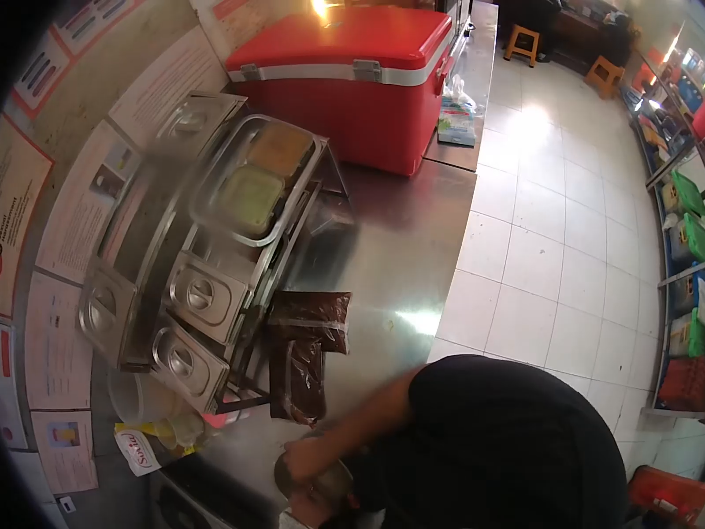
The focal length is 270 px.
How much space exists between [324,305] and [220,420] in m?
0.399

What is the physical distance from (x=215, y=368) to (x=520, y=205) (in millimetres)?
1812

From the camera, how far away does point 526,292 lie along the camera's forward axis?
1.282 metres

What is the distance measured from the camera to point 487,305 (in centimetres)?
132.7

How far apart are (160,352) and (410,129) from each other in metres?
0.699

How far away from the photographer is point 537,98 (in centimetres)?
183.5

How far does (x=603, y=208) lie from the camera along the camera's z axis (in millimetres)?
1315

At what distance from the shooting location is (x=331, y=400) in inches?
48.38

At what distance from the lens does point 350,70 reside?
1.329ft

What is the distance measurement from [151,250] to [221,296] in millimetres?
156

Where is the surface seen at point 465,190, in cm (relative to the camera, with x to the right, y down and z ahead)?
(29.8, -20.0, 66.1)

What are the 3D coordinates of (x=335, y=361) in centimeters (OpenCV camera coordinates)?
(-8.7, 44.5, 120.0)

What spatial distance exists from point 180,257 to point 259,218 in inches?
7.07

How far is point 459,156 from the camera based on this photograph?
27.63 inches

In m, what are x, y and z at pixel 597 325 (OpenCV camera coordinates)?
(1.470, 0.364, 1.108)

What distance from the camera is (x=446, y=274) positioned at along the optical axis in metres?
0.601

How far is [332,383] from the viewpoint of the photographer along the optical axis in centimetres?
119.6
